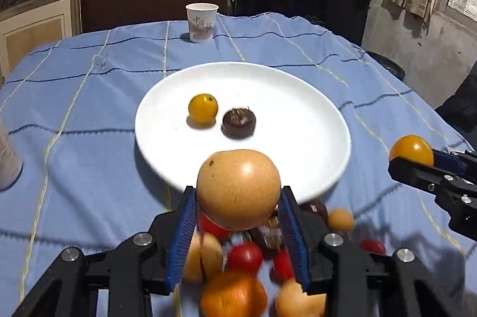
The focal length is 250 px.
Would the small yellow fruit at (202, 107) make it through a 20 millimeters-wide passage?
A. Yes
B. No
B. No
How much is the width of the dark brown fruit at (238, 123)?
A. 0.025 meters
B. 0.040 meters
B. 0.040 meters
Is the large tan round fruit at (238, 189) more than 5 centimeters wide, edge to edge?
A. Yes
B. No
B. No
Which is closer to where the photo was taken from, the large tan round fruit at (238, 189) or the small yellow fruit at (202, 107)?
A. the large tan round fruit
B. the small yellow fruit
A. the large tan round fruit
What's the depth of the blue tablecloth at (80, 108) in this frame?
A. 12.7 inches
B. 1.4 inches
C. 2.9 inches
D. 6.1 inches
A. 12.7 inches
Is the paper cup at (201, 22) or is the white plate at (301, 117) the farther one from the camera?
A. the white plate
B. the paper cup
B. the paper cup
